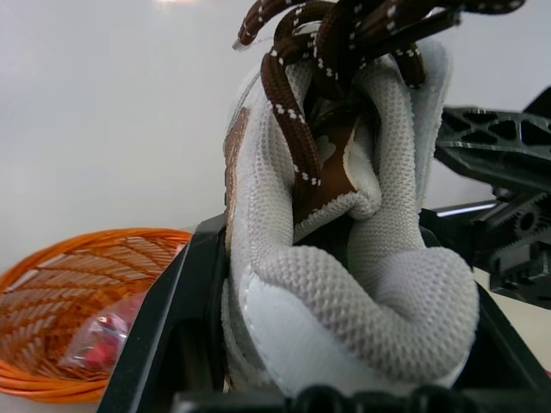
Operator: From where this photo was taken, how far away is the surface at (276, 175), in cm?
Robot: I'd say 6.6 centimeters.
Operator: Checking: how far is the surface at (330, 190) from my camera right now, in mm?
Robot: 67 millimeters.
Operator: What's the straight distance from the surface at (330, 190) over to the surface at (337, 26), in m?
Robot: Just about 0.031 meters.
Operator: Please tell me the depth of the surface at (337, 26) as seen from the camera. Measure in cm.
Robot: 6.3 centimeters or so.
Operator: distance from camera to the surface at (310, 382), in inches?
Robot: 2.3 inches.
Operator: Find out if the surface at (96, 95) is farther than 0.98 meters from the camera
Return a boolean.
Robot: False
